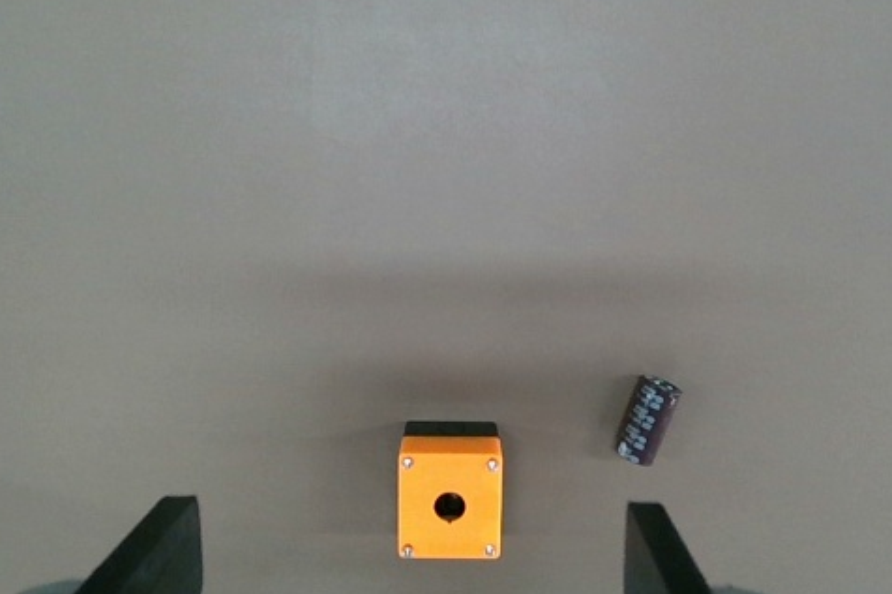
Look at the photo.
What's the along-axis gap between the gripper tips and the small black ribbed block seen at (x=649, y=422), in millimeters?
roughly 360 mm

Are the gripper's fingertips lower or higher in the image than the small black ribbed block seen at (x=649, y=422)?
lower

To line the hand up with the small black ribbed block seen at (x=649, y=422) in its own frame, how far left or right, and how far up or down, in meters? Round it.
right 0.15 m; down 0.11 m

